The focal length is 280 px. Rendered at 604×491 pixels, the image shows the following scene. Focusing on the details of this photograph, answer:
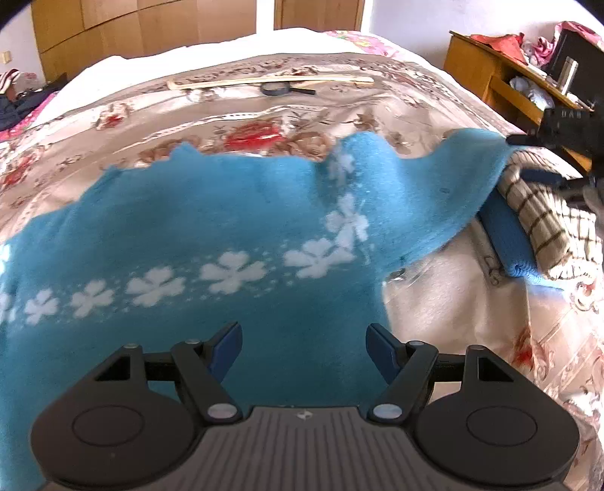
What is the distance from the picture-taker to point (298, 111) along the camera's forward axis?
399 mm

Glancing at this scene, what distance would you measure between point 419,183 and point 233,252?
0.217 meters

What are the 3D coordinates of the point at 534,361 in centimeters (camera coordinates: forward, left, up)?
(18.9, -22.0, -9.6)

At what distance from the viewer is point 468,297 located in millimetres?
241

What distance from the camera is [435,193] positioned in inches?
11.16

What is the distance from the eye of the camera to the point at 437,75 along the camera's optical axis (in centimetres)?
65.3

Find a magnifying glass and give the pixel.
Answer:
(279,89)

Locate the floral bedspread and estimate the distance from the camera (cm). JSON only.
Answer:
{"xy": [264, 113], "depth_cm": 41.2}

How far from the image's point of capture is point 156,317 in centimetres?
20.3

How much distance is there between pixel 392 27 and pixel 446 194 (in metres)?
2.423

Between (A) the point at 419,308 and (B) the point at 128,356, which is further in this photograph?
(A) the point at 419,308

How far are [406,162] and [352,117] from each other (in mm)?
120

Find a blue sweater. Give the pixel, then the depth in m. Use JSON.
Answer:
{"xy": [211, 227], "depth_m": 0.253}

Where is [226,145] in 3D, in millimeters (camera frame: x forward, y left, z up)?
(338, 104, 151)

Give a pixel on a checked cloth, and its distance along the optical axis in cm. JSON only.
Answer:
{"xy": [544, 230], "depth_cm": 21.5}

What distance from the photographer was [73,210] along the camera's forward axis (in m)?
0.247

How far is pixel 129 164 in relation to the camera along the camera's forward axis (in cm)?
30.7

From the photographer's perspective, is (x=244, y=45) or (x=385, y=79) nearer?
(x=385, y=79)

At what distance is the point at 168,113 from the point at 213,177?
279 millimetres

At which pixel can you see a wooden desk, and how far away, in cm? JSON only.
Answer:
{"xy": [502, 76], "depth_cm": 77.6}

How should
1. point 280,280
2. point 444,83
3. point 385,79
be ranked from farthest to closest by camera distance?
point 444,83
point 385,79
point 280,280

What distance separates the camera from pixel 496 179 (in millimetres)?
255
